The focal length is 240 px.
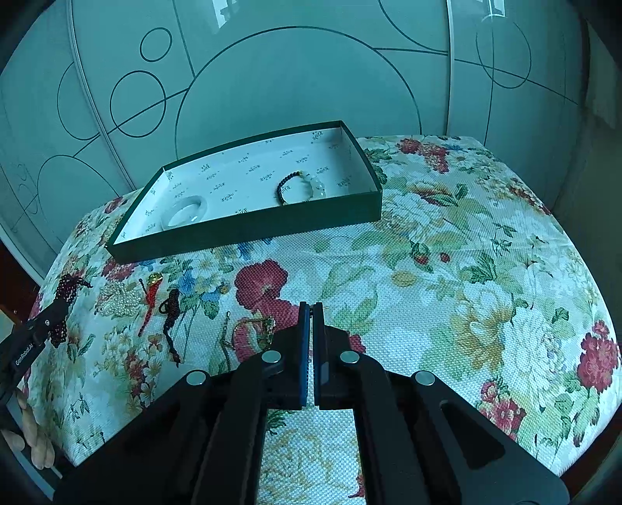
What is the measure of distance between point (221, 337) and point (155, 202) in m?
0.30

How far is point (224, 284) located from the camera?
0.20 meters

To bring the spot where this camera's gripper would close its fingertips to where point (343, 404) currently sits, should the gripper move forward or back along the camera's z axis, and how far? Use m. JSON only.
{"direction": "back", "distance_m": 0.063}

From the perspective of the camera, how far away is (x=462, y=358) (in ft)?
0.42

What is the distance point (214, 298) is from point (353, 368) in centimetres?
15.7

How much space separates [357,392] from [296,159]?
32.9 cm

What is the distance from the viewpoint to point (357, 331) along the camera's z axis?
15.7cm

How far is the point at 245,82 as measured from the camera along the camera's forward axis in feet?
1.07

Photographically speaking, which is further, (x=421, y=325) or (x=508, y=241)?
(x=508, y=241)

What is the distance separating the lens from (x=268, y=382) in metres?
0.07

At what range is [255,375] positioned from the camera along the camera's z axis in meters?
0.07

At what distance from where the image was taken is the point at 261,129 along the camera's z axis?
15.56 inches

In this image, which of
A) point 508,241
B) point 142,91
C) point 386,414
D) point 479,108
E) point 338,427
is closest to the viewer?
point 386,414

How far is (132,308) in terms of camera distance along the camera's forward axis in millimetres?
193

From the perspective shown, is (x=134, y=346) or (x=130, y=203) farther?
(x=130, y=203)

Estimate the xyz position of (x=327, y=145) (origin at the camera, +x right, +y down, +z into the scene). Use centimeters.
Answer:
(2.6, -16.9, 35.6)

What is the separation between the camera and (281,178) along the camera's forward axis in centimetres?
30.6

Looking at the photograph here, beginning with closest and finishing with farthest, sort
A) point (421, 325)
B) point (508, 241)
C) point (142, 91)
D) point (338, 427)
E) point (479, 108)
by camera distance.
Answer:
1. point (338, 427)
2. point (421, 325)
3. point (508, 241)
4. point (142, 91)
5. point (479, 108)

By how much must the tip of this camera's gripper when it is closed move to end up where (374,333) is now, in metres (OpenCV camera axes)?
(0.042, 0.020, 0.024)

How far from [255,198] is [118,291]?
20.4 cm

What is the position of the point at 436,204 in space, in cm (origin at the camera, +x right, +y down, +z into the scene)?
(13.6, -5.0, 23.3)

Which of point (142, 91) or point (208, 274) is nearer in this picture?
point (208, 274)

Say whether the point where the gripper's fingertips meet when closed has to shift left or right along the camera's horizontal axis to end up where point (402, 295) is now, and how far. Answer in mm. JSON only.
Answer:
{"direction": "right", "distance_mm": 68}

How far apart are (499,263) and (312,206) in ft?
0.60

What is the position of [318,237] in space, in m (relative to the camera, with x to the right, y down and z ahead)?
(0.006, -0.012, 0.223)

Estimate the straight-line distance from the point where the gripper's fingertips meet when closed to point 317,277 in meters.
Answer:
0.07

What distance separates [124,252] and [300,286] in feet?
0.75
